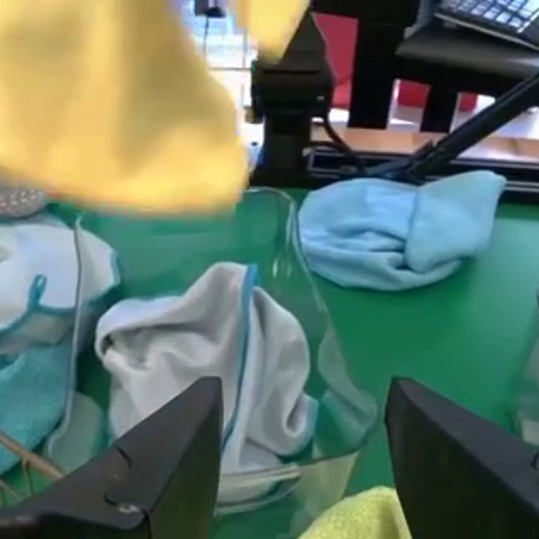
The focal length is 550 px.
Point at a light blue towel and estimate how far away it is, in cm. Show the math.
Pixel: (392, 234)
Edge pixels: (300, 239), (493, 227)
Size in the image = sqrt((493 - 300)^2 + (239 - 227)^2) = 193 px
True size ≈ 17.9 cm
Distance from the camera = focal length * true size / size in the image = 550 * 17.9 / 193 = 51.0 cm
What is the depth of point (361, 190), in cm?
57.6
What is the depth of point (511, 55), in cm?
77.9
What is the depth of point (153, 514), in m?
0.06
